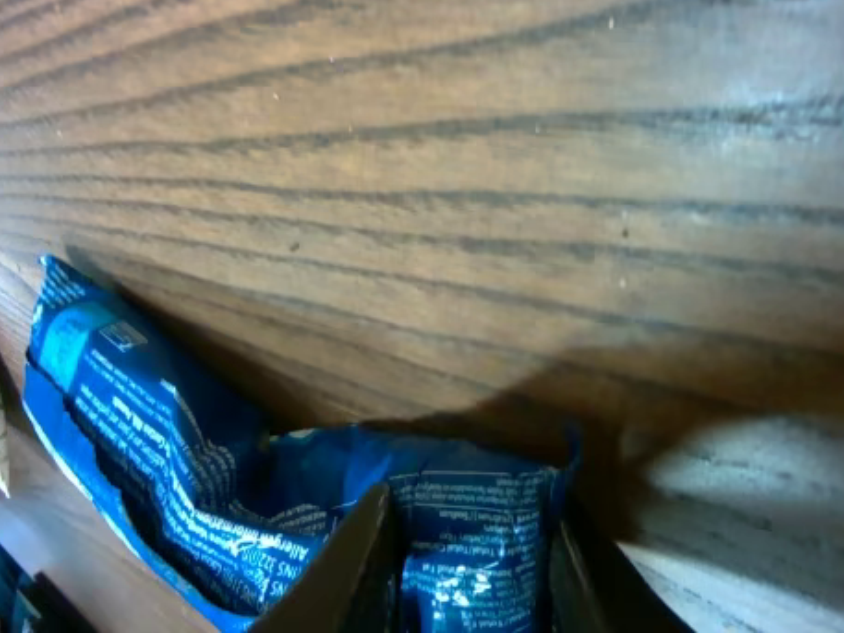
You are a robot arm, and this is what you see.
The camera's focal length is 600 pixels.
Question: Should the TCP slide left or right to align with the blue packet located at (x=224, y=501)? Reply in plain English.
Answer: It's left for the blue packet located at (x=224, y=501).

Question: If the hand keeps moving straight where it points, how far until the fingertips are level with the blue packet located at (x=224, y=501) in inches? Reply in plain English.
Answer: Around 0.8 inches forward.

